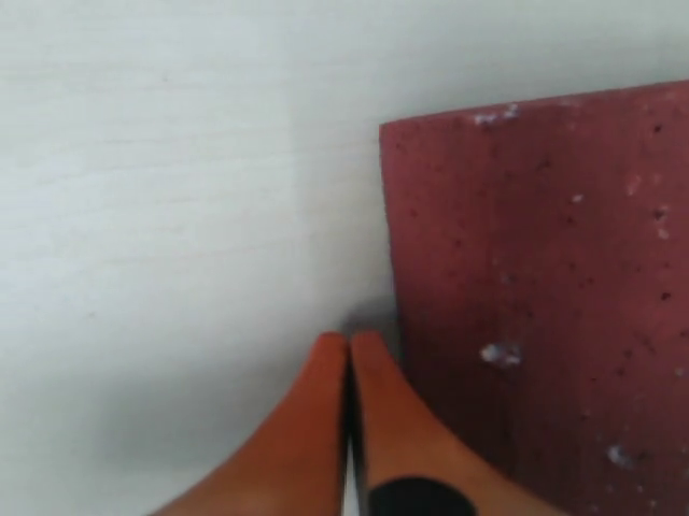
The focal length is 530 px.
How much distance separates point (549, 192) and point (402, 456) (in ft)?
0.150

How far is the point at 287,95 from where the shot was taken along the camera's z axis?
0.409 feet

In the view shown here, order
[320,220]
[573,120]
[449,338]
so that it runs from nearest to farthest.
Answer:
1. [573,120]
2. [449,338]
3. [320,220]

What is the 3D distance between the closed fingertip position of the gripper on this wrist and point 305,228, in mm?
36

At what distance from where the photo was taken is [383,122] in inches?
5.16

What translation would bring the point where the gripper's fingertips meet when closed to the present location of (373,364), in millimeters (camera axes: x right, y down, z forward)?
(4, -8, -22)

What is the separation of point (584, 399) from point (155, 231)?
0.303 feet

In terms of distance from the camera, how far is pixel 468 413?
3.99 inches

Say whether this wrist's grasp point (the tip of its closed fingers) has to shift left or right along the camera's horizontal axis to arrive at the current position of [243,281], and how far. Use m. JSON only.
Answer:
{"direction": "left", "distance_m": 0.025}

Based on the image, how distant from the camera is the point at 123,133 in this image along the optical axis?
0.116 m

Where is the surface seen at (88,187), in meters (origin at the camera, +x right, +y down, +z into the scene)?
(-0.054, -0.010, 0.114)

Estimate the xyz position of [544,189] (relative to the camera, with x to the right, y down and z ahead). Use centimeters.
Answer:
(3.2, -0.7, 8.4)

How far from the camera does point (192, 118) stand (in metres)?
0.119

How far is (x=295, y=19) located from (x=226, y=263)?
59 mm

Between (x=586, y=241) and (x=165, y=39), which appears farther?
(x=165, y=39)

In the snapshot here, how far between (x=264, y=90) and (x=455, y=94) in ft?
0.160

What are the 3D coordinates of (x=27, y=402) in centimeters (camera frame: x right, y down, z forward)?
(-6.7, 3.6, 11.4)

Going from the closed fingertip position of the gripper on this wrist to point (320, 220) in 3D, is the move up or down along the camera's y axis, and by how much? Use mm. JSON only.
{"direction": "up", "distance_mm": 35}

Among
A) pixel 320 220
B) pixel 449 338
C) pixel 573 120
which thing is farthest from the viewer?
pixel 320 220

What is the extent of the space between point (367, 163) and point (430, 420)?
68 millimetres

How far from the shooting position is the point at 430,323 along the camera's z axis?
110 mm

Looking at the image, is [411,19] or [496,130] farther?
[411,19]

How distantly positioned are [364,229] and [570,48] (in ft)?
0.244

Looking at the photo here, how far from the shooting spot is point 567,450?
90mm

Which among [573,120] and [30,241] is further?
[30,241]

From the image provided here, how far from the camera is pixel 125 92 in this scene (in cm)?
11.4

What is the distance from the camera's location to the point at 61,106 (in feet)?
0.361
